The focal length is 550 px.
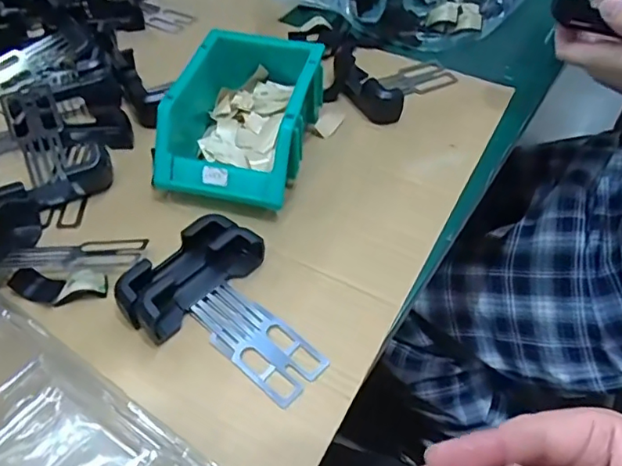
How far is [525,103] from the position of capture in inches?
21.18

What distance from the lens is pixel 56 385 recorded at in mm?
332

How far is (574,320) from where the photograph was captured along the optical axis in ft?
2.054

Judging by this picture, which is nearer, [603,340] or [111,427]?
[111,427]

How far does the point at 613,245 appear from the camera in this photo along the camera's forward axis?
0.625m

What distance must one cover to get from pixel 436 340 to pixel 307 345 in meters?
0.419

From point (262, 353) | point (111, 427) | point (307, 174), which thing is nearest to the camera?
point (111, 427)

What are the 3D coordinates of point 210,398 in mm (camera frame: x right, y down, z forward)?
(-64, 105, 348)

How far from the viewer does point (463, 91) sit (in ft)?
1.798

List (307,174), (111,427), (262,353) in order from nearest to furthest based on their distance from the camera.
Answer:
(111,427) < (262,353) < (307,174)

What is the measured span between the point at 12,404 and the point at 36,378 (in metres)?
0.019

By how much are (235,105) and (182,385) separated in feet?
0.825

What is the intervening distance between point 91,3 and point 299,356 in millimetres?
519

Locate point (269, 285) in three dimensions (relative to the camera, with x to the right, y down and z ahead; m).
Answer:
(-0.030, 0.038, 0.398)

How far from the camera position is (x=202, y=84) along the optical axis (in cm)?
47.7

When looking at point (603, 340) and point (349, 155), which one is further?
point (603, 340)

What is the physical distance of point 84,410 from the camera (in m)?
0.324

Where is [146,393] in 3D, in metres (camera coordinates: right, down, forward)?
(-0.106, 0.103, 0.352)

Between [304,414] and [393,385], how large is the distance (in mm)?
455

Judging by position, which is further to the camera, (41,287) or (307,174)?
(307,174)

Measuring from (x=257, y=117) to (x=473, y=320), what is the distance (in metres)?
0.398

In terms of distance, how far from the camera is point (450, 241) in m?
0.430

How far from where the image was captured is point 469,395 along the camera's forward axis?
2.535 ft
